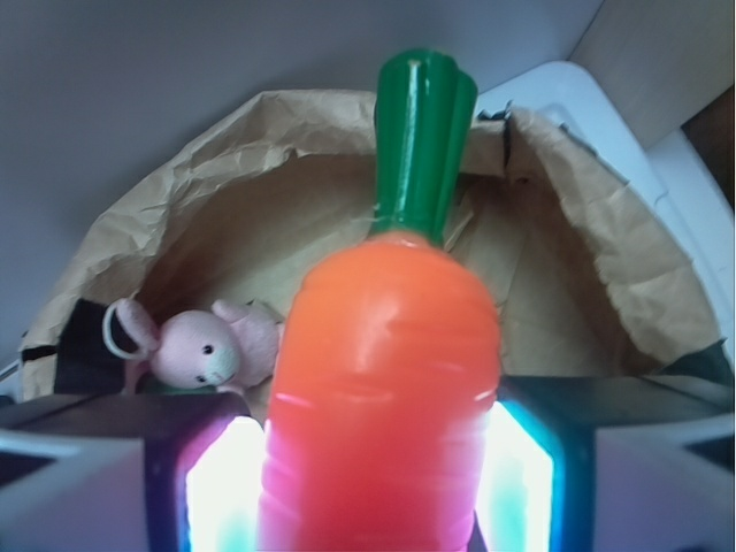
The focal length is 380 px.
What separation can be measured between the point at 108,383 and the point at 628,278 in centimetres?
18.8

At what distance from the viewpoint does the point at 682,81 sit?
0.16 m

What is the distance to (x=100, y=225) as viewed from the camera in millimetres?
139

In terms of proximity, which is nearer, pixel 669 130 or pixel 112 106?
pixel 112 106

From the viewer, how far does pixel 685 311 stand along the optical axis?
112 millimetres

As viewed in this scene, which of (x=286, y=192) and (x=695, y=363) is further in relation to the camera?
(x=286, y=192)

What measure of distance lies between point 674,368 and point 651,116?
0.516 ft

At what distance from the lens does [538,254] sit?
0.701ft

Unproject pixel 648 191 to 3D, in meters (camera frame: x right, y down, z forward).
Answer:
(0.177, -0.053, 0.212)

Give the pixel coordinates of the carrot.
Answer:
(386,404)

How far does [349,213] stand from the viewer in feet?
0.74

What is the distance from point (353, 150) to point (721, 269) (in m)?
0.24

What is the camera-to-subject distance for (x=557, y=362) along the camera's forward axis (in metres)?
0.21

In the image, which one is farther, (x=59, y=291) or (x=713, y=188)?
(x=713, y=188)

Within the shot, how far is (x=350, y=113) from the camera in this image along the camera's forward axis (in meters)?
0.13

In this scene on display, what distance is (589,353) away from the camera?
0.20m

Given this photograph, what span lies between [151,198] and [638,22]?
0.780 ft

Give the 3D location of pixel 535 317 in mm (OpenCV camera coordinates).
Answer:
(105, 20, 211)
